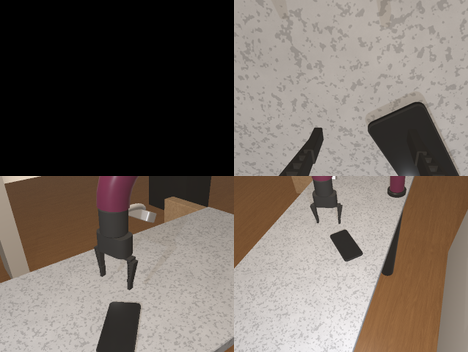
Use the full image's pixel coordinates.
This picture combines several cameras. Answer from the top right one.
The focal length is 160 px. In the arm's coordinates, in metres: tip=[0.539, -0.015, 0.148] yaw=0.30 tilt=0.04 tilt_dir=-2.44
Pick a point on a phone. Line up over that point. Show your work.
Phone: pixel (397, 148)
Spot straight below the gripper: (366, 107)
Gap right in the picture ≈ 0.043 m
Gap up in the picture ≈ -0.055 m
Picture right, in the arm's axes = (cos(yaw), sin(yaw)) = (cos(0.30), sin(0.30)) = (0.955, 0.296)
Picture up, in the arm's axes = (-sin(yaw), cos(yaw)) = (-0.296, 0.955)
Move = gap right × picture right + gap up × picture up = 0.043 × (0.955, 0.296) + (-0.055) × (-0.296, 0.955) = (0.057, -0.040) m
Goal = tip + move = (0.539, -0.015) + (0.057, -0.040) = (0.596, -0.055) m
Length of the move = √(0.057² + (-0.040)²) = 0.070 m
Lined up before the move (within 0.02 m)? 0.070 ≥ 0.02, so no
